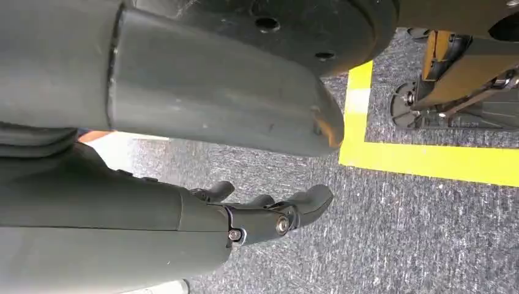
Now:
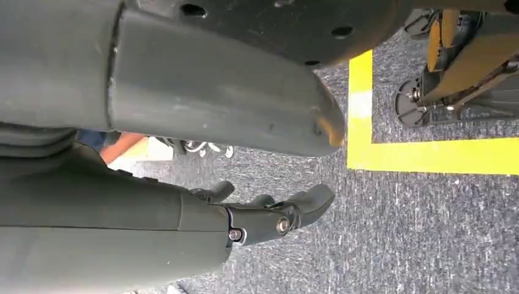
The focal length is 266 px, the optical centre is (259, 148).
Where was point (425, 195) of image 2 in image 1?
[409, 196]
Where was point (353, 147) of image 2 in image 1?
[346, 144]
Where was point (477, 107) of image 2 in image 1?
[468, 116]
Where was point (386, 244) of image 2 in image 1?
[368, 240]
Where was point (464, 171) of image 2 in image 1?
[449, 177]
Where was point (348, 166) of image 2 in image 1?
[339, 162]
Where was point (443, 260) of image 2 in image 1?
[419, 258]
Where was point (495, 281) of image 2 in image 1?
[464, 281]
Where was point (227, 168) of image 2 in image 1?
[223, 153]
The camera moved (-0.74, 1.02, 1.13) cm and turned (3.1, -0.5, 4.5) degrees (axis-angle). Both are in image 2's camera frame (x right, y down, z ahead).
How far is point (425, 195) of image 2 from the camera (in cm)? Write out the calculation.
Same point in image 1: (409, 196)
Lens distortion: small
Without the rotation = (409, 196) rotated by (-3.1, 0.5, -4.5) degrees = (418, 199)
Parallax in x = 418 − 425 = -7 px, too small to triangulate
Estimated depth ≈ 53.6 cm
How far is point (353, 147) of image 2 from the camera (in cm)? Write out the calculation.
Same point in image 1: (346, 144)
Lens distortion: small
Without the rotation = (346, 144) rotated by (-3.1, 0.5, -4.5) degrees = (349, 151)
Parallax in x = 349 − 353 = -4 px, too small to triangulate
Estimated depth ≈ 66.0 cm
